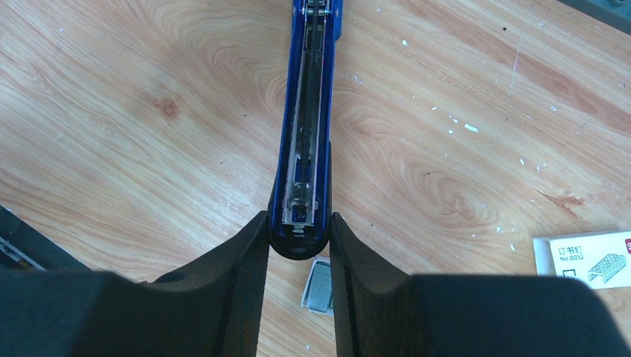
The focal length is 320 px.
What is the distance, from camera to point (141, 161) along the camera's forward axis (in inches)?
8.27

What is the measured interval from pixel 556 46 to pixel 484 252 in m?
0.142

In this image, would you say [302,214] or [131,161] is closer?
[302,214]

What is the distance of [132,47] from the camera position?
8.48 inches

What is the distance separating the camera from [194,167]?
0.684ft

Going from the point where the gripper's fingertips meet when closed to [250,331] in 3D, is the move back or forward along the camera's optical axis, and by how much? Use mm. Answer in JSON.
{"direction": "back", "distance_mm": 63}

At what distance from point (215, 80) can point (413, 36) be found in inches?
5.28

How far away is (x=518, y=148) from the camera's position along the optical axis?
0.663 ft

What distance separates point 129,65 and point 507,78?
0.823ft

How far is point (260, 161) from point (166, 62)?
0.305 feet

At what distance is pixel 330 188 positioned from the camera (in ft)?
0.471

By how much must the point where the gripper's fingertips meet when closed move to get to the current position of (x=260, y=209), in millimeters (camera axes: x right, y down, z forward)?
(-28, 1, 56)

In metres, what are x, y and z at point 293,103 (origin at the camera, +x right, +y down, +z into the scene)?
(-0.009, -0.035, 0.152)

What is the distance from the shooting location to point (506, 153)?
20.2 cm

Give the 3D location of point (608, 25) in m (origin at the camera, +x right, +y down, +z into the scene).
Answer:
(0.191, -0.098, 0.205)

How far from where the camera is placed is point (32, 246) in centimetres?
21.2

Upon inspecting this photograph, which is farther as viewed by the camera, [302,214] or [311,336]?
[311,336]

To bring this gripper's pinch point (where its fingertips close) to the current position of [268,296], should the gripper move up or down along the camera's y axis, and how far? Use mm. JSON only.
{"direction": "down", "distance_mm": 56}

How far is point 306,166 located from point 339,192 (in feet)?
0.228

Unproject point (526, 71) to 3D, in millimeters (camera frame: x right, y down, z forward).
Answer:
(139, -68, 205)

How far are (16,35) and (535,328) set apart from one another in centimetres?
31.4

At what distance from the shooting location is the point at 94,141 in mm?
212

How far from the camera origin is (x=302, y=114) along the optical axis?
0.148 metres

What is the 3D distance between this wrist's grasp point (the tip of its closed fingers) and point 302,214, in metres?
0.019
